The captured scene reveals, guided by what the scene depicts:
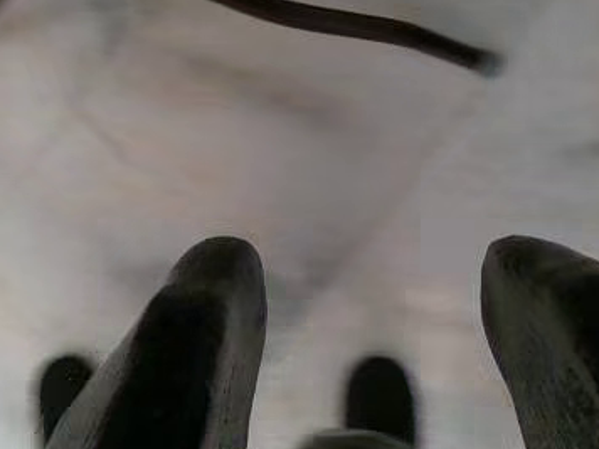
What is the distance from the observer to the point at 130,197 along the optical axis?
68.7cm

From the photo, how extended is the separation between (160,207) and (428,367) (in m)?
0.30

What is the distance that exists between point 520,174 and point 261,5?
11.50 inches

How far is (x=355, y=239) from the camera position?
0.65 meters

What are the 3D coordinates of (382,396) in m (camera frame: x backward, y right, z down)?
(-0.631, 0.076, 0.157)

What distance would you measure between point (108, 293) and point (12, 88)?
25.9 cm

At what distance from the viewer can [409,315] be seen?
0.64 m

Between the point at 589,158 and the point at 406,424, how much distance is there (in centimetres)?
30.3

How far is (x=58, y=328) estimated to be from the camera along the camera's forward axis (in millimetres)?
677

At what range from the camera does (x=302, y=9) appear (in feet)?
1.82

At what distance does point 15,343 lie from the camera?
68.2cm

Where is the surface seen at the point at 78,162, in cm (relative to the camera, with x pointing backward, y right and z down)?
(-70.3, -22.8, -6.4)

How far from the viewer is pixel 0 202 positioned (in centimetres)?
70.9

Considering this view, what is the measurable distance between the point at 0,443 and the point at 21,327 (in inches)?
4.37

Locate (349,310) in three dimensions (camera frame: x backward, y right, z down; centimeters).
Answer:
(-64.7, 4.7, 8.1)

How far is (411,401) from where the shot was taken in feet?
2.07

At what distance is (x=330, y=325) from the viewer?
648mm

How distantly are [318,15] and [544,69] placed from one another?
9.61 inches
